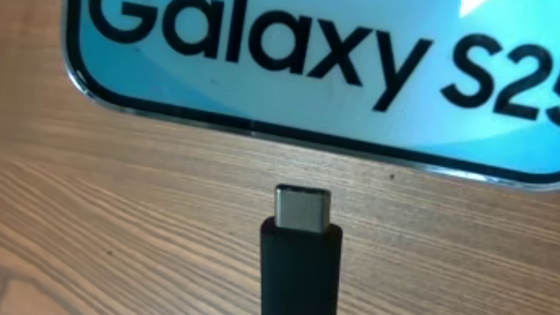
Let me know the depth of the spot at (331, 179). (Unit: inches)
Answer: 13.4 in
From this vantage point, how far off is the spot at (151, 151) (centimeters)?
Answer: 43.5 cm
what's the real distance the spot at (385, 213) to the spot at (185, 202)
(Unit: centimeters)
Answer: 16.3 cm
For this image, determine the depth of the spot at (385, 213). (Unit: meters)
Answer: 0.317 m
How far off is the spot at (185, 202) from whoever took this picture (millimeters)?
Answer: 406 mm
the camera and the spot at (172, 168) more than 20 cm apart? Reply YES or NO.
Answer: YES
